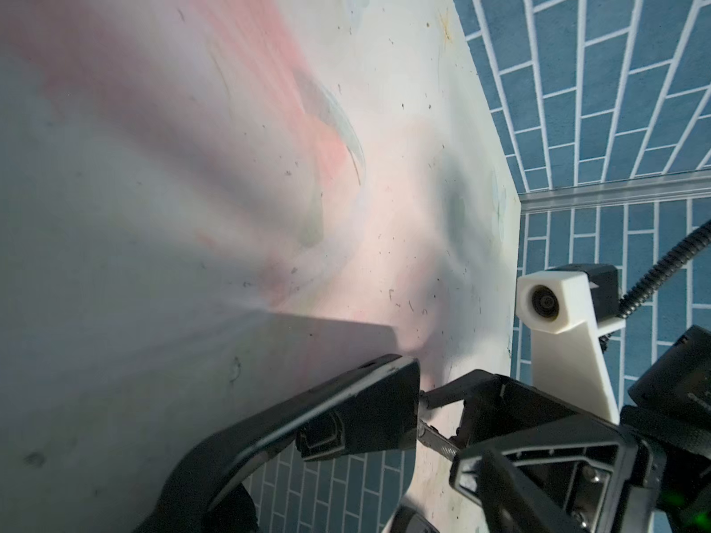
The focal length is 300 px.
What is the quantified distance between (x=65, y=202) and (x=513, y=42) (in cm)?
42.0

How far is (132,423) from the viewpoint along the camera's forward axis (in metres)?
0.07

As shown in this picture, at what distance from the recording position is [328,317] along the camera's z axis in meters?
0.14

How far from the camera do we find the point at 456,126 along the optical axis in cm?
28.6

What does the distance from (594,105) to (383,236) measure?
0.42m

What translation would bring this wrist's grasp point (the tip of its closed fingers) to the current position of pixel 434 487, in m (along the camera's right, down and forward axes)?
(0.072, 0.124, 0.160)

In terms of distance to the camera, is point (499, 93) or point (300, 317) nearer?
point (300, 317)

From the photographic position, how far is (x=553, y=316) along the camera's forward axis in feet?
0.50

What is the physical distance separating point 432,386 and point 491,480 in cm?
16.6

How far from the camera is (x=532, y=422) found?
0.16 meters

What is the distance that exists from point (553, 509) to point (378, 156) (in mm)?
157

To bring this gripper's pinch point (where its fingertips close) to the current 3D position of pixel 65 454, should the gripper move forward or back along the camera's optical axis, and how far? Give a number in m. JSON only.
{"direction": "back", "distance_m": 0.027}

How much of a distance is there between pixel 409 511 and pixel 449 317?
0.481ft

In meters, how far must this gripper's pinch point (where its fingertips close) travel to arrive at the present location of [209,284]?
0.07

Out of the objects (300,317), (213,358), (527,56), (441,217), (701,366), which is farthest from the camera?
(527,56)

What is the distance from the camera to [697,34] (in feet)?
1.03

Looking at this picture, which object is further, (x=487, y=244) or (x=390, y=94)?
(x=487, y=244)

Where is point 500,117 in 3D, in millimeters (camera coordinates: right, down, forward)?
(212, -201, 456)

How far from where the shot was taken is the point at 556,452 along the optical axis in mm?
128

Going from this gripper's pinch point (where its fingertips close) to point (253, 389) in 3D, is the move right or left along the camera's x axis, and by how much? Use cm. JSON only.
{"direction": "left", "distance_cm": 3.5}

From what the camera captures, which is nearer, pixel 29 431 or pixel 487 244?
pixel 29 431

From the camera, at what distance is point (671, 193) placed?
1.788ft

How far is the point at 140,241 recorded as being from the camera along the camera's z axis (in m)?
0.08

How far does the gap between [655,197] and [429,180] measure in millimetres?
589

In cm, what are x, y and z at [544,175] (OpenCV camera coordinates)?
(36.4, -16.0, 59.4)

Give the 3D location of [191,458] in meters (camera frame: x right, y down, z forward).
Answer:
(-0.047, 0.051, 0.081)

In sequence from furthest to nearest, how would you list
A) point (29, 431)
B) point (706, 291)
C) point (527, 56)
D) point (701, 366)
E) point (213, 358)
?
point (706, 291) → point (527, 56) → point (701, 366) → point (213, 358) → point (29, 431)
